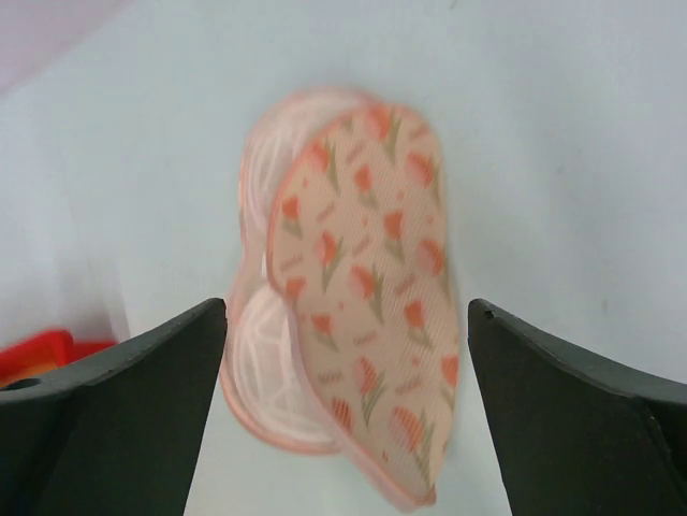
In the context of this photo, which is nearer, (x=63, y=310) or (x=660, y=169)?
(x=660, y=169)

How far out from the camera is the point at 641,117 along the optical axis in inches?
12.90

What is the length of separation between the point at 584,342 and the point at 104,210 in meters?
0.52

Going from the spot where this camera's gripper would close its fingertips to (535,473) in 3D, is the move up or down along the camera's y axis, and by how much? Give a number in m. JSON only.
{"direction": "down", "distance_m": 0.034}

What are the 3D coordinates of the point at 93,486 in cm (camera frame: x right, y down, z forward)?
(-4.6, 4.1, 7.4)

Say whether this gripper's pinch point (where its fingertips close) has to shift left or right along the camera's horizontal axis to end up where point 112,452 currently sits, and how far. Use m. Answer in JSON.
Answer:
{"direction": "left", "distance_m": 0.044}

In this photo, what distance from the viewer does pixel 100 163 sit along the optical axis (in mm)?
510

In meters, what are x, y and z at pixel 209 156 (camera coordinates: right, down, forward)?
(-0.156, -0.111, 0.467)

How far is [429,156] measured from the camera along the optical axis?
0.35 metres

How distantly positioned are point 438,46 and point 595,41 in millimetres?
130

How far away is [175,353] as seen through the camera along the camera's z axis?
0.348 ft

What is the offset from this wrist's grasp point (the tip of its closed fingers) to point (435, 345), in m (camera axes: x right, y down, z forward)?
(0.070, 0.055, 0.181)

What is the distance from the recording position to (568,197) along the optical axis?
339 millimetres

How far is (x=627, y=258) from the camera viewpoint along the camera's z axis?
1.047ft

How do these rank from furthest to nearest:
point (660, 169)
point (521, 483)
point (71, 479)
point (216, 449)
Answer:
point (216, 449) → point (660, 169) → point (521, 483) → point (71, 479)

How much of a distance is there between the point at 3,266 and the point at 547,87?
0.68 m

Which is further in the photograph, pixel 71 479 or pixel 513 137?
pixel 513 137

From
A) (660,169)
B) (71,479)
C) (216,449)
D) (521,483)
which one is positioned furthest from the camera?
(216,449)

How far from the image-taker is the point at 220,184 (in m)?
0.46

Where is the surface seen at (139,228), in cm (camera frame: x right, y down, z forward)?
(-24.3, -3.1, 48.1)

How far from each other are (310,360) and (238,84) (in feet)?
1.04

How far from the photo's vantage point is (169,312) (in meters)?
0.46

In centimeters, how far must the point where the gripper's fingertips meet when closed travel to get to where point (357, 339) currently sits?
18.9

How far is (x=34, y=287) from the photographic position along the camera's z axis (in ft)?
1.73

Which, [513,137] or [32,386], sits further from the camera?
[513,137]

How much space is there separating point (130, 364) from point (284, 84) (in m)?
0.41
